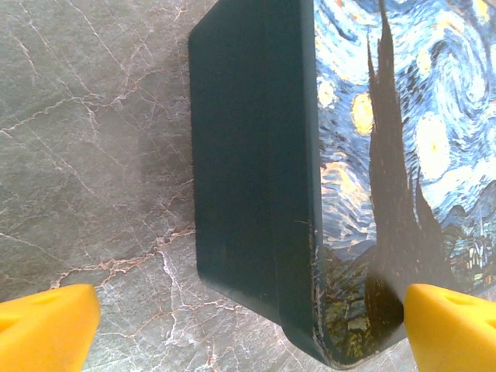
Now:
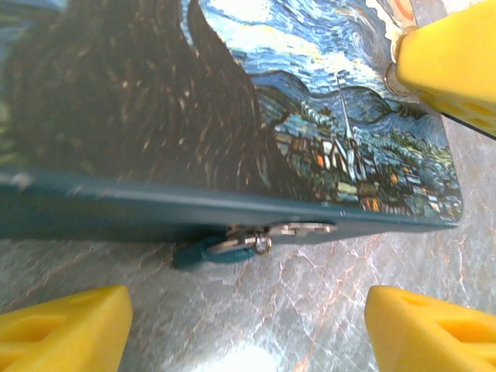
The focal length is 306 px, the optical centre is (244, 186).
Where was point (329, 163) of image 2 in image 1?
moved
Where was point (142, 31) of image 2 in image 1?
moved
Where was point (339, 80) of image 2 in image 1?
moved
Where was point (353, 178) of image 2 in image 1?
moved
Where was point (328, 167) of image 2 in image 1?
moved
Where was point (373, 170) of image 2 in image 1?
moved
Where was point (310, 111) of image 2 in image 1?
moved
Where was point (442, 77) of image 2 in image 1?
out of view
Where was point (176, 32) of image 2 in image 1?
moved
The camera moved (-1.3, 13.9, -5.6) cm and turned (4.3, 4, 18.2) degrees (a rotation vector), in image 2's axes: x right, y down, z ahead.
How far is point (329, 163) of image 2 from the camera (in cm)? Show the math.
In image 1: it moved, so can't triangulate
Estimated depth ~ 8.2 cm
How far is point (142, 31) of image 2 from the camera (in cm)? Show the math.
In image 1: it moved, so can't triangulate
Estimated depth ~ 5.9 cm
